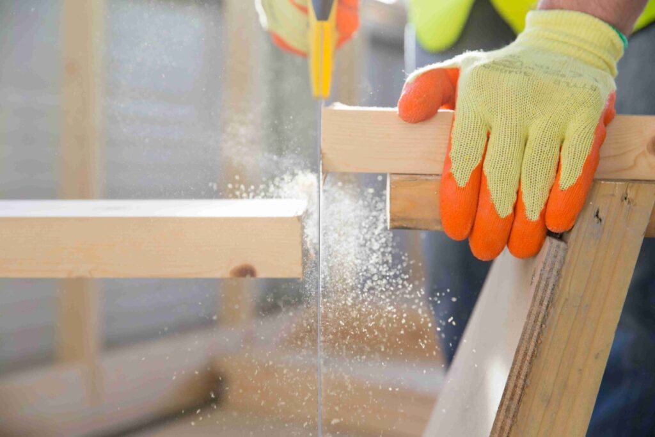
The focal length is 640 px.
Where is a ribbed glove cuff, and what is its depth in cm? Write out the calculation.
Pixel: (574, 36)
Endpoints: (525, 22), (622, 52)
Span in pixels = √((622 − 525)² + (52 − 22)²) = 102 px
True span ≈ 8.1 cm
Distance from the camera = focal length × true span ÷ span in pixels = 640 × 8.1 ÷ 102 = 50.8 cm
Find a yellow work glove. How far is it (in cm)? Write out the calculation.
Pixel: (520, 128)
Endpoints: (471, 248), (571, 12)
Span in pixels = √((571 − 471)² + (248 − 12)²) = 256 px
True span ≈ 17.1 cm
Distance from the camera = focal length × true span ÷ span in pixels = 640 × 17.1 ÷ 256 = 42.8 cm
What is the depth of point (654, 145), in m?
0.45
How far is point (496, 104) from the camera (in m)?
0.42
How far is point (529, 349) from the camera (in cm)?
41.6
